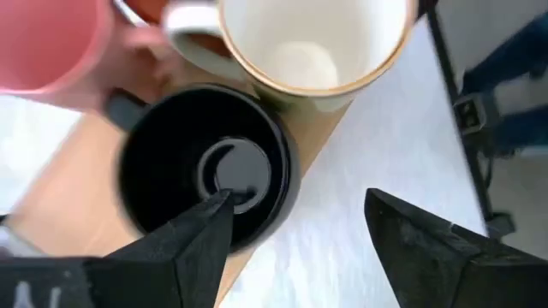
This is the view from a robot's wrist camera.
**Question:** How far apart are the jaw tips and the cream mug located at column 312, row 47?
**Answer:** It measures 8 cm.

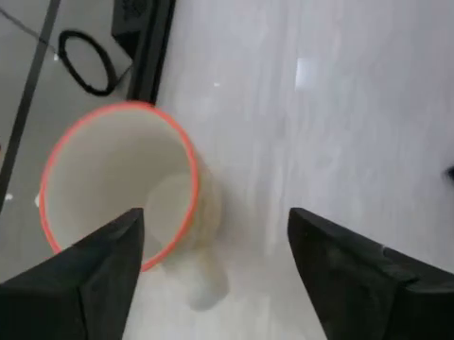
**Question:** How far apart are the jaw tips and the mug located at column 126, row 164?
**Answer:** It measures 10 cm.

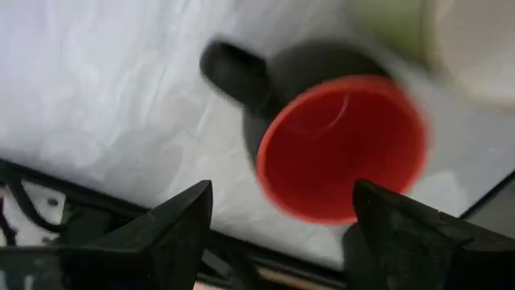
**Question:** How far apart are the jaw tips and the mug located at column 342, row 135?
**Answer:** It measures 13 cm.

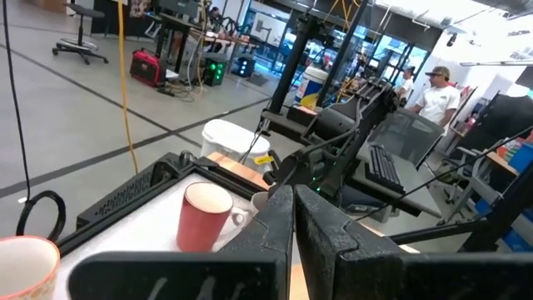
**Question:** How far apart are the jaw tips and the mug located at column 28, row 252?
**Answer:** It measures 39 cm.

